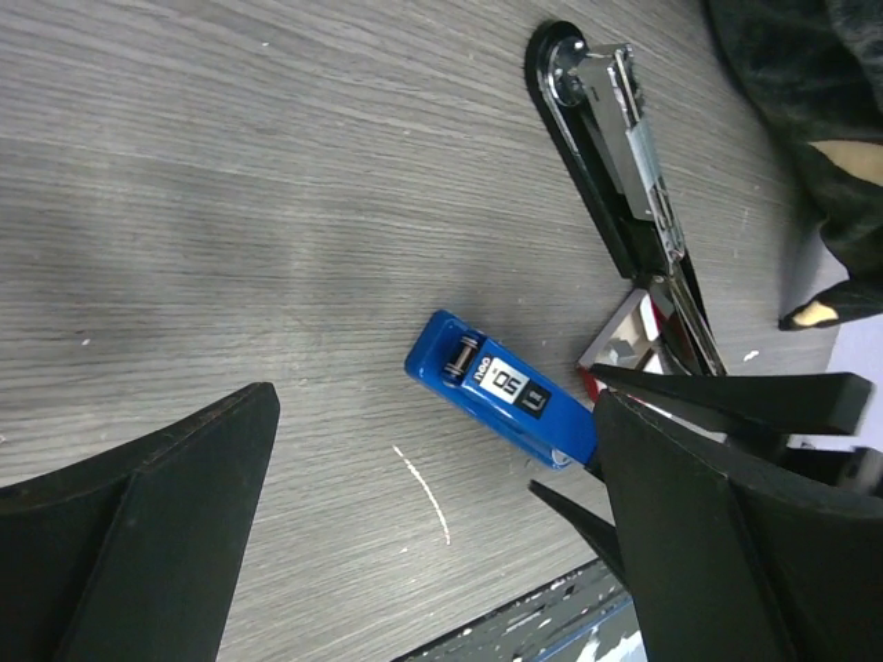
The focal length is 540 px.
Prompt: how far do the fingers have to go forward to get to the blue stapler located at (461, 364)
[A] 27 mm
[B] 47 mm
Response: B

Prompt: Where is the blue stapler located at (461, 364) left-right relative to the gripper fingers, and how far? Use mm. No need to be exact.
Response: 10 mm right

